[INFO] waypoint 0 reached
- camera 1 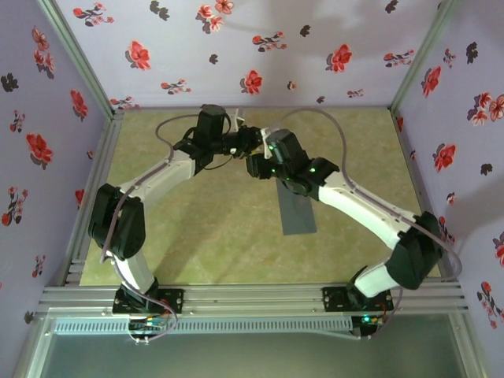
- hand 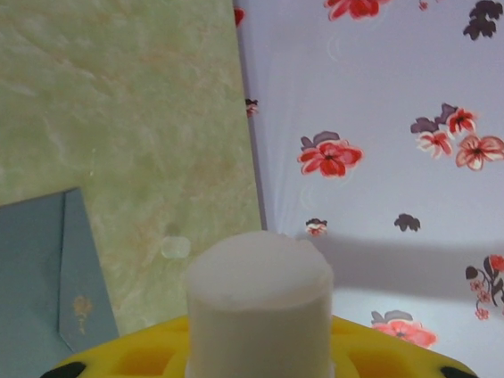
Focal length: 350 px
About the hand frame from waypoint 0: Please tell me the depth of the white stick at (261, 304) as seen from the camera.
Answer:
4.9cm.
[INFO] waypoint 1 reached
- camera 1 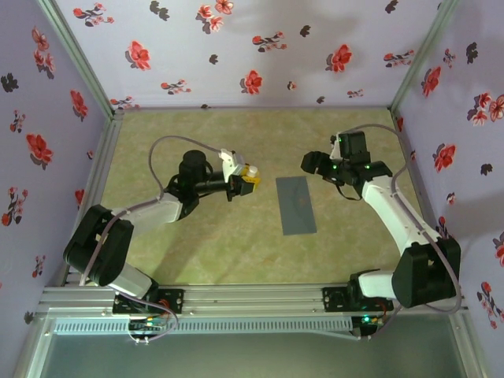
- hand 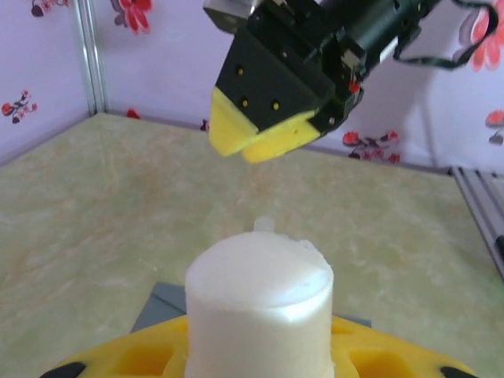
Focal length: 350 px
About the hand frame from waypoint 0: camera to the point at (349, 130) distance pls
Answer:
63.6cm.
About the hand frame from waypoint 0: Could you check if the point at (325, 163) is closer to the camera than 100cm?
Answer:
Yes.
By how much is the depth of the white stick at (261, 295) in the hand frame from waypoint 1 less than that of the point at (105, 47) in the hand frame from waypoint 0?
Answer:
31.4cm.
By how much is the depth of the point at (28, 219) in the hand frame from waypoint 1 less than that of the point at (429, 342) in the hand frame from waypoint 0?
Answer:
19.7cm.
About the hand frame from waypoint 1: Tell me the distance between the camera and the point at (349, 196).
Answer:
54.2cm.
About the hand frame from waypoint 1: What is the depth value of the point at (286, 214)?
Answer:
48.6cm.
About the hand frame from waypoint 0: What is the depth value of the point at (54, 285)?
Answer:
29.2cm.
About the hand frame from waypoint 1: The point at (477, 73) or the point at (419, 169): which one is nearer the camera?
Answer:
The point at (477, 73).
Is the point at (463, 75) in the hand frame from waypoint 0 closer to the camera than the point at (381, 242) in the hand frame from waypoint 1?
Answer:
No.
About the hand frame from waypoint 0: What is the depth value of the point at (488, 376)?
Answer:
59.9cm.
